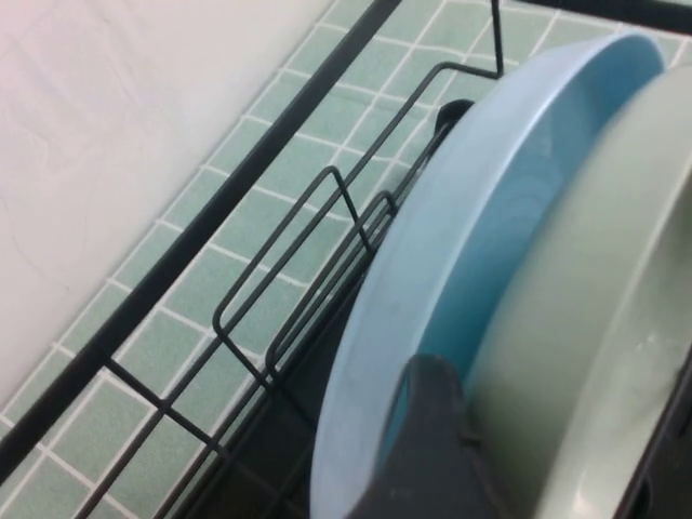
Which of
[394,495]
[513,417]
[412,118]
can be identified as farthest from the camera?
[412,118]

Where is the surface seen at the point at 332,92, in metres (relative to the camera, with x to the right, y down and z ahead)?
(-0.004, -0.118, 0.442)

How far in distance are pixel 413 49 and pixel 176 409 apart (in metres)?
0.273

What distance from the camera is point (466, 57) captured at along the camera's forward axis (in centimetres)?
41.9

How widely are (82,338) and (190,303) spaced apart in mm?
70

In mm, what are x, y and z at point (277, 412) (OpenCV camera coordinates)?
(-30, 71, 321)

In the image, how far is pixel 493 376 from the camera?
107 mm

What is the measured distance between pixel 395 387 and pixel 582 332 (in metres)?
0.035

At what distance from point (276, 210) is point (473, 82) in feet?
0.475

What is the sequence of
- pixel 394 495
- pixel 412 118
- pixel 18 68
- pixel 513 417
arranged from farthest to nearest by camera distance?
pixel 412 118
pixel 18 68
pixel 513 417
pixel 394 495

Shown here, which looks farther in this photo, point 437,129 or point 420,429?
point 437,129

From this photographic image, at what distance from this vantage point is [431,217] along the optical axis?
5.20 inches

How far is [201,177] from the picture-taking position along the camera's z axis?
434 millimetres

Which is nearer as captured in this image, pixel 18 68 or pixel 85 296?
pixel 18 68

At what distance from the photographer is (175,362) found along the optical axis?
0.365m

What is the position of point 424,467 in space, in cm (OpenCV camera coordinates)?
(1.0, 2.4, 7.8)

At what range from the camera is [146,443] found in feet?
1.122

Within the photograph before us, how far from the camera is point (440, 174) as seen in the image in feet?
0.453

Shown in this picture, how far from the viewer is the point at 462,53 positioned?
1.383 feet

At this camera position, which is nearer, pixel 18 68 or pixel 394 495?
pixel 394 495

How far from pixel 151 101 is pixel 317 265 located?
0.145 metres

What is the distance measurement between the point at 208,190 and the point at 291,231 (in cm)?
7.4

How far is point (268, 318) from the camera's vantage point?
36.1 centimetres
